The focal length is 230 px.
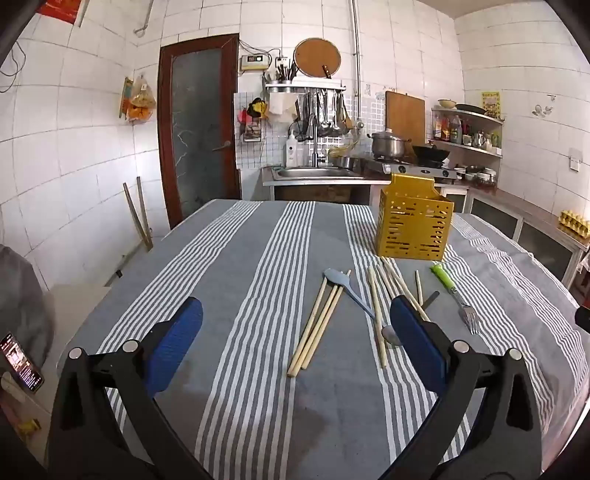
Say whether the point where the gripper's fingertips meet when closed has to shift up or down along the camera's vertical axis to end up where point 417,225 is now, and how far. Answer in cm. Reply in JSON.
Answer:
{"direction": "up", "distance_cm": 5.3}

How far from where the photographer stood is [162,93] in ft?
4.19

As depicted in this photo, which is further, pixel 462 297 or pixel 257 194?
pixel 257 194

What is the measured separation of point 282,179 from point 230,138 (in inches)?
27.24

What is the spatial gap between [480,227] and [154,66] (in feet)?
7.22

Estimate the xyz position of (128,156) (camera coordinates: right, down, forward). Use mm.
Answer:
(-1267, -603, 1321)

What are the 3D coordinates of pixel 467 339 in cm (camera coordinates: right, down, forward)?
(23.3, 14.0, 21.6)

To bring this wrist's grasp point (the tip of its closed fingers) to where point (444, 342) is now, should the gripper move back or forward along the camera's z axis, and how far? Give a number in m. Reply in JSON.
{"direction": "back", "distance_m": 0.067}

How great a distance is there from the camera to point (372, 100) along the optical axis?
59.75 inches

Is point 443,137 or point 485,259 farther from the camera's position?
point 443,137

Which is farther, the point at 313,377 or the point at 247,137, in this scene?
the point at 247,137

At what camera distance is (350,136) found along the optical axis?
1601 mm

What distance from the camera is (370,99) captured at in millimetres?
1512

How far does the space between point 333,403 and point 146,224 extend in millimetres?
1892

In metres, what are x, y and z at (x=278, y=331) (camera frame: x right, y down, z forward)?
(-0.020, 0.118, 0.264)

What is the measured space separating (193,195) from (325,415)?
5.838ft

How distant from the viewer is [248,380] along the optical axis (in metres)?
0.20

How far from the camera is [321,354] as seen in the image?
23.2cm

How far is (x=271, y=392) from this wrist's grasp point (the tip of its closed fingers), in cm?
13.4

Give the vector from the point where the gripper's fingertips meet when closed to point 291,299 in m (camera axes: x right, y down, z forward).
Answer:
(-0.004, 0.058, 0.191)

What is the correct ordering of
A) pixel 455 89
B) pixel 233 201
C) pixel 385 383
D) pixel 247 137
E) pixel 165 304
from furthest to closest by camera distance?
pixel 455 89 → pixel 247 137 → pixel 233 201 → pixel 165 304 → pixel 385 383

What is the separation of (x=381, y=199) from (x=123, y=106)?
1.78 m

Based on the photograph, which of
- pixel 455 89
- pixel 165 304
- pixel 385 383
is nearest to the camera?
pixel 385 383

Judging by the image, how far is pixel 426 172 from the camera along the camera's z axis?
1297 mm

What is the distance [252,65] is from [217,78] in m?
0.28

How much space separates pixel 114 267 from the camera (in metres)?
1.15

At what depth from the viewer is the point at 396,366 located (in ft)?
0.67
